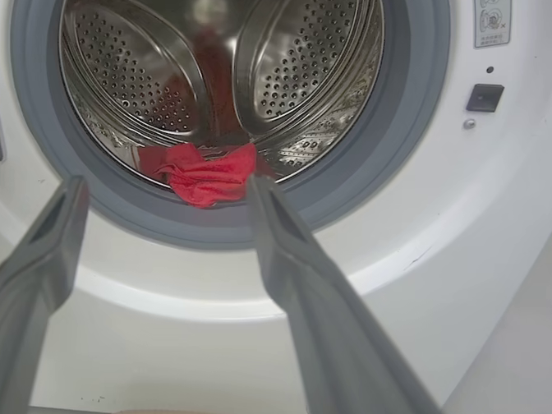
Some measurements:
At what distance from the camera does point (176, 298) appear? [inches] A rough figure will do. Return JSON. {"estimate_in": 17}
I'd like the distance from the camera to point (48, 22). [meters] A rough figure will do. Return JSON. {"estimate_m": 0.27}
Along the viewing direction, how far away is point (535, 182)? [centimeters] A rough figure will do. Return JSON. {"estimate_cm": 39}
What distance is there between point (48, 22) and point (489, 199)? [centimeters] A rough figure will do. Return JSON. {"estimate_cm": 39}
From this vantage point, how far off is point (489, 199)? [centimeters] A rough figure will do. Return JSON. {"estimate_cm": 39}
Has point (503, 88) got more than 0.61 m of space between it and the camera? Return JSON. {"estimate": false}
